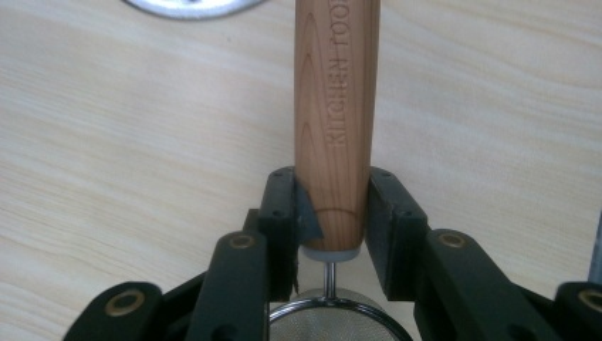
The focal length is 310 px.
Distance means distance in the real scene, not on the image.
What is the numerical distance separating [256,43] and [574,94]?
0.542ft

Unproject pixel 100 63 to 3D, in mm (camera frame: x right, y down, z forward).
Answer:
(-111, -59, 169)

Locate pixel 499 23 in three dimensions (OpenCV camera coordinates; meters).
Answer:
(0.103, -0.076, 0.159)

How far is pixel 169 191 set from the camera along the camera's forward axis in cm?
16.2

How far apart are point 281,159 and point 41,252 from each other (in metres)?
0.137

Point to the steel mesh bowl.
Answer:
[340, 323]

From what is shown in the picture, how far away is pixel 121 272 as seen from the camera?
16.1 centimetres

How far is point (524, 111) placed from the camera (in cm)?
15.6

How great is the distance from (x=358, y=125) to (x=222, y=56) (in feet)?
0.360

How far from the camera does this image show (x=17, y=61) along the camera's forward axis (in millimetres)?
172

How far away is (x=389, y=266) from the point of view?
7.8 centimetres

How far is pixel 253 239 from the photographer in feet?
0.234

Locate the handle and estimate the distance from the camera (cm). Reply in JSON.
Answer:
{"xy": [331, 107], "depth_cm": 8.5}

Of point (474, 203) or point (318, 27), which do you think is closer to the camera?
point (318, 27)

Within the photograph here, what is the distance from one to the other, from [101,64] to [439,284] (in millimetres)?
192

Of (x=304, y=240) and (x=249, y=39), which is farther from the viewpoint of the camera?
(x=249, y=39)

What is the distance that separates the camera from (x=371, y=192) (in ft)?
0.305

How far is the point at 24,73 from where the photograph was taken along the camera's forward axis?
0.171m
